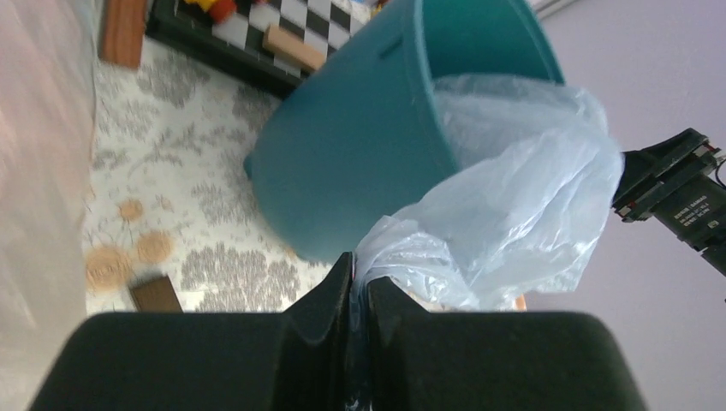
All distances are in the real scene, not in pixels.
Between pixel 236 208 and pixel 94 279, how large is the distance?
14.1cm

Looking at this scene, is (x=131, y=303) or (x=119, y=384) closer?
(x=119, y=384)

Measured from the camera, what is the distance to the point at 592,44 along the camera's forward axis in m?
0.71

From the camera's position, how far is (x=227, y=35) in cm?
38.6

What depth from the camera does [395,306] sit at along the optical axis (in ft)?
0.29

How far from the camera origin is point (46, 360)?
151 millimetres

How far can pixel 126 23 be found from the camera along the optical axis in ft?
1.12

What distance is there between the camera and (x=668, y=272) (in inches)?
26.42

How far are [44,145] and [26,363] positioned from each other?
8.7cm

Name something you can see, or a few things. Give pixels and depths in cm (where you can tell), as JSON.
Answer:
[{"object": "film", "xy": [514, 215]}, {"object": "bin", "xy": [342, 145], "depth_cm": 26.5}]

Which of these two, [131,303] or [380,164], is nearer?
[380,164]

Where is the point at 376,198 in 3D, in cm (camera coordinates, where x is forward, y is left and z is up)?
(25.9, -0.8, 0.8)

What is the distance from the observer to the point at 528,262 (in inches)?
7.90

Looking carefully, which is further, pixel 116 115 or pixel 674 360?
pixel 674 360

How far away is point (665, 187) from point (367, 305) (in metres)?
0.39

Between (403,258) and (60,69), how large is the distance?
0.17 meters

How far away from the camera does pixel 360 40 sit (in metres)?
0.25

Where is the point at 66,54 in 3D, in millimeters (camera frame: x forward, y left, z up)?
(164, 134, 70)
